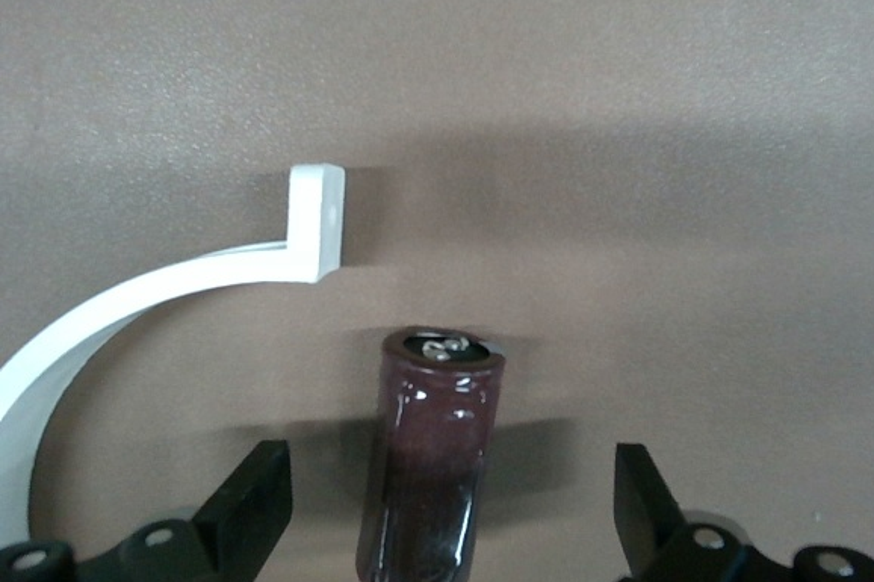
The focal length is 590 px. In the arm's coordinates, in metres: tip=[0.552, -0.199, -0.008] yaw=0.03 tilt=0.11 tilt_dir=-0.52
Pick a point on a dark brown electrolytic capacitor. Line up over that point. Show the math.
Dark brown electrolytic capacitor: at (442, 372)
Going straight down, the gripper lands at: (451, 479)
Error right in the image ≈ -0.002 m
Error up in the image ≈ 0.041 m
Image right, in the arm's axes = (cos(yaw), sin(yaw)) = (cos(0.03), sin(0.03)) = (1.000, 0.030)
Image up, in the arm's axes = (-sin(yaw), cos(yaw)) = (-0.030, 1.000)
Move = error right × image right + error up × image up = -0.002 × (1.000, 0.030) + 0.041 × (-0.030, 1.000) = (-0.003, 0.041) m
New position = tip + move = (0.552, -0.199) + (-0.003, 0.041) = (0.549, -0.158) m
Distance to move = √((-0.003)² + 0.041²) = 0.041 m
Lined up before moving (within 0.02 m)? 0.041 ≥ 0.02, so no
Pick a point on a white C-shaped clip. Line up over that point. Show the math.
White C-shaped clip: at (41, 371)
Going straight down, the gripper lands at: (451, 479)
Error right in the image ≈ -0.087 m
Error up in the image ≈ 0.046 m
Image right, in the arm's axes = (cos(yaw), sin(yaw)) = (cos(0.03), sin(0.03)) = (1.000, 0.030)
Image up, in the arm's axes = (-sin(yaw), cos(yaw)) = (-0.030, 1.000)
Move = error right × image right + error up × image up = -0.087 × (1.000, 0.030) + 0.046 × (-0.030, 1.000) = (-0.088, 0.043) m
New position = tip + move = (0.552, -0.199) + (-0.088, 0.043) = (0.464, -0.156) m
Distance to move = √((-0.088)² + 0.043²) = 0.098 m
Lined up before moving (within 0.02 m)? 0.098 ≥ 0.02, so no
